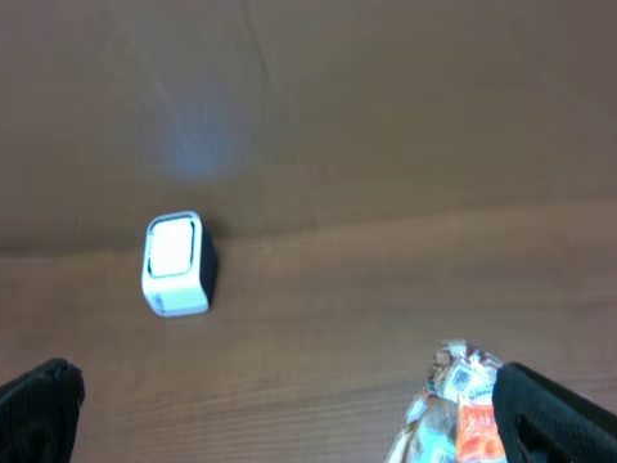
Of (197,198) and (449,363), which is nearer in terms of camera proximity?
(449,363)

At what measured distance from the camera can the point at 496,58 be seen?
0.46 m

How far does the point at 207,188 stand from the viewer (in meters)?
0.64

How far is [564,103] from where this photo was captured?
1.598ft

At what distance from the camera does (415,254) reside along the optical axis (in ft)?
1.90

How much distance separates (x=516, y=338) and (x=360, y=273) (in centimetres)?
20.4

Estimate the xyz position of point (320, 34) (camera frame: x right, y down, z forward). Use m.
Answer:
(0.013, -0.215, 0.453)

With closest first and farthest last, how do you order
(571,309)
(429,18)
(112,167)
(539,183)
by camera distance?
(429,18), (571,309), (539,183), (112,167)

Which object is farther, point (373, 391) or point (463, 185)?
point (463, 185)

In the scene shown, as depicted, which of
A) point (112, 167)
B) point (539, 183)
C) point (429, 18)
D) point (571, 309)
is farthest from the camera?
point (112, 167)

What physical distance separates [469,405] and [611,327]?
20.7 cm

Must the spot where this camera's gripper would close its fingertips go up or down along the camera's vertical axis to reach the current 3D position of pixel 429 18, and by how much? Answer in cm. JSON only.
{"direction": "up", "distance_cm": 25.5}

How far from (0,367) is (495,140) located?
0.79m

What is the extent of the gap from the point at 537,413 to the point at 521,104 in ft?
1.63

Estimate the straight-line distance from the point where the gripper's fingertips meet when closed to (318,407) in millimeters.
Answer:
403

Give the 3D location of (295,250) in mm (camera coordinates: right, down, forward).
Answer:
(-21, 29, 644)

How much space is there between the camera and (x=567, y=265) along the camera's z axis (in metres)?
0.51

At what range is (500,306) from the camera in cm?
49.5

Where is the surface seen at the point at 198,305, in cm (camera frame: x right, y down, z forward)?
(-15.8, 10.6, 59.4)

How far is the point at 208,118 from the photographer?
54.7cm

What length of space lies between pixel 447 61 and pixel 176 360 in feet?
1.64

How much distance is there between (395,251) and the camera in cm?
59.3

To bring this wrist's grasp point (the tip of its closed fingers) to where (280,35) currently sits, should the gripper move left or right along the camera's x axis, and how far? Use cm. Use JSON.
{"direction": "left", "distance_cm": 2.8}

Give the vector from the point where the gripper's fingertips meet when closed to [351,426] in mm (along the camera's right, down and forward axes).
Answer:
(48, 171, 347)

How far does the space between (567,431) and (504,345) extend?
0.44 metres

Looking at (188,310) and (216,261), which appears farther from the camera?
(216,261)

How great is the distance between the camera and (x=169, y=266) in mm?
587
